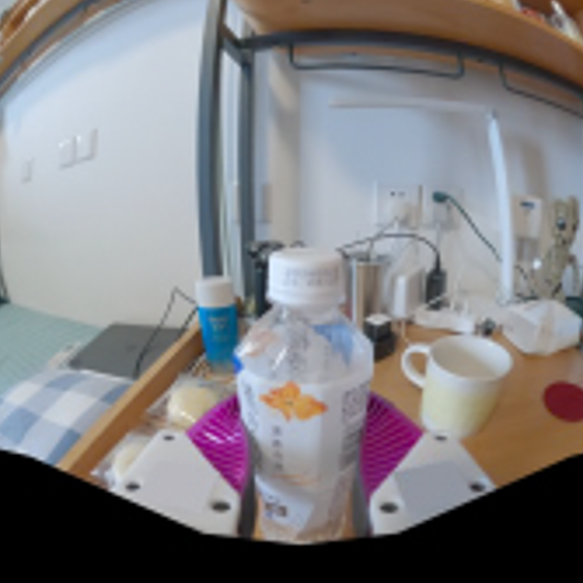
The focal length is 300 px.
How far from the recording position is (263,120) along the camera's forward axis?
0.60 m

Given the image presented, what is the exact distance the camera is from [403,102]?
0.52 m

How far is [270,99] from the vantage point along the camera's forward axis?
580 mm

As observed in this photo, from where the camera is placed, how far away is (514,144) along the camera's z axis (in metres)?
0.48

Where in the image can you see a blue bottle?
(218, 319)

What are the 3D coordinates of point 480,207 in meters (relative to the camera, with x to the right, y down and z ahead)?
(0.405, -0.173, 0.547)

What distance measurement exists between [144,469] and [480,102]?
2.509ft

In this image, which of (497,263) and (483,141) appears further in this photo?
(497,263)

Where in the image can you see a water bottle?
(305, 385)

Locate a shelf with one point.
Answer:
[399, 1]

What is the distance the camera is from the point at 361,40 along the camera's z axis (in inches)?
17.82

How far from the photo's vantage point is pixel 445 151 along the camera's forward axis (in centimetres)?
53.1

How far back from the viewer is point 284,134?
1.964 ft

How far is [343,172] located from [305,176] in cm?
8.2

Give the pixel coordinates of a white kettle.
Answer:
(406, 294)

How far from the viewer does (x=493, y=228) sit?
54.9 cm

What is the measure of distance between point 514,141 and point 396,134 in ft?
0.96

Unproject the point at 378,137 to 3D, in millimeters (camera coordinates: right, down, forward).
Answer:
(180, -316, 556)

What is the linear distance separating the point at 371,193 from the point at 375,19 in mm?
380

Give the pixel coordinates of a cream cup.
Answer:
(455, 389)

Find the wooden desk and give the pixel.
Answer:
(574, 410)

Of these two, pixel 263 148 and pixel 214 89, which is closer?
pixel 214 89
